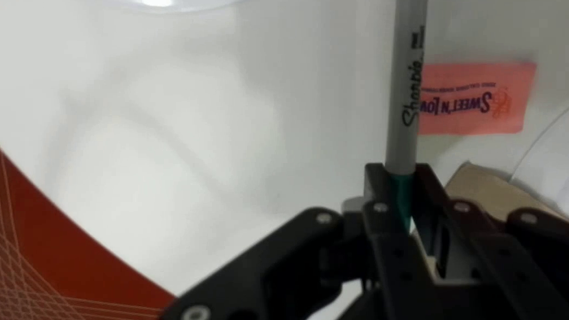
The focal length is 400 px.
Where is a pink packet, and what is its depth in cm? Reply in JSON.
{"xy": [473, 99], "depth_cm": 18.5}
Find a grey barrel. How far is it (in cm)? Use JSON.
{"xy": [408, 74], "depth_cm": 14.8}
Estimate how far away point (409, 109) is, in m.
0.15
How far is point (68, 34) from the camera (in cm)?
16.8
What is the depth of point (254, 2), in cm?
16.6
